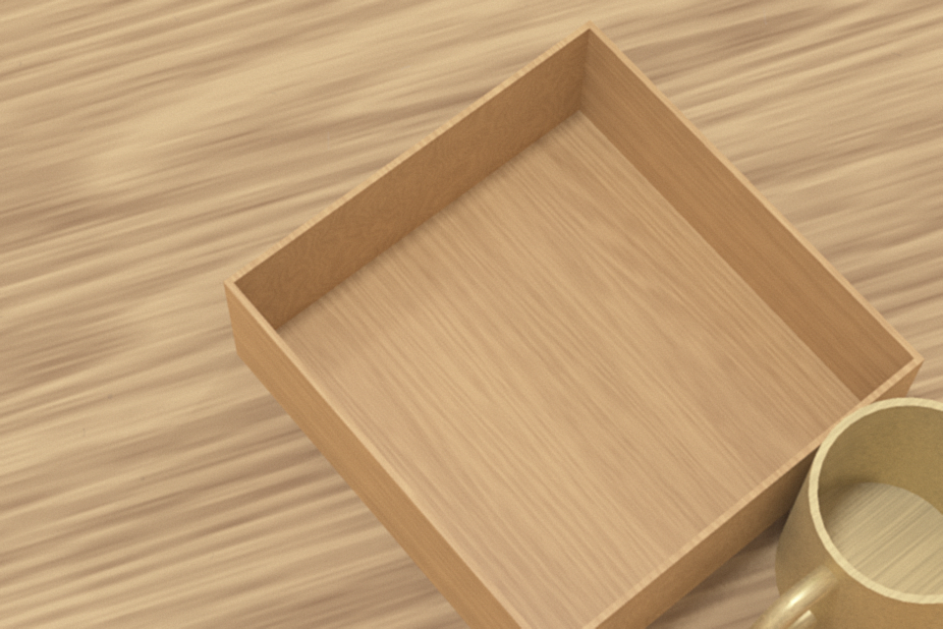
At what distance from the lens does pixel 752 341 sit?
909 millimetres

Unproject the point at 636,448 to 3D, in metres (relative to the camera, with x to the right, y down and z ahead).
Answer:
(0.065, 0.053, 0.889)

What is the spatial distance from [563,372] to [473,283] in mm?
54

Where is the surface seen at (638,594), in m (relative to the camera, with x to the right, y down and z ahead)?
(0.060, 0.100, 0.799)

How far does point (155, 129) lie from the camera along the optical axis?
94.8cm

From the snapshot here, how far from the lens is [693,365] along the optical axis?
90.4cm

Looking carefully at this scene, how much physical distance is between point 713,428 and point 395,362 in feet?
0.429

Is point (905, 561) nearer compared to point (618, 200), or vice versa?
point (905, 561)

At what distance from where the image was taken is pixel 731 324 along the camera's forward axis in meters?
0.912

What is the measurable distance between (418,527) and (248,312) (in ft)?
0.340

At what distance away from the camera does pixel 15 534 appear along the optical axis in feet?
2.861

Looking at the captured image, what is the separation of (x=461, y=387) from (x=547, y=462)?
47mm

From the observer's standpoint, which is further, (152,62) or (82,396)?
(152,62)

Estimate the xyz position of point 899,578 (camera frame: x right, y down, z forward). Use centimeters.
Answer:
(16.6, 10.2, 86.7)

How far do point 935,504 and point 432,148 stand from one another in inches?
9.53

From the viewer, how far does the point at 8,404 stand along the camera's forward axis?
895 millimetres

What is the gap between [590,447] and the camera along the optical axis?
88.9 centimetres

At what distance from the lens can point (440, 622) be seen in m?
0.861

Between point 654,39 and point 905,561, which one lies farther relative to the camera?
point 654,39

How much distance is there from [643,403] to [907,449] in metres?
0.109

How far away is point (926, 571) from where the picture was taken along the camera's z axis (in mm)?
869
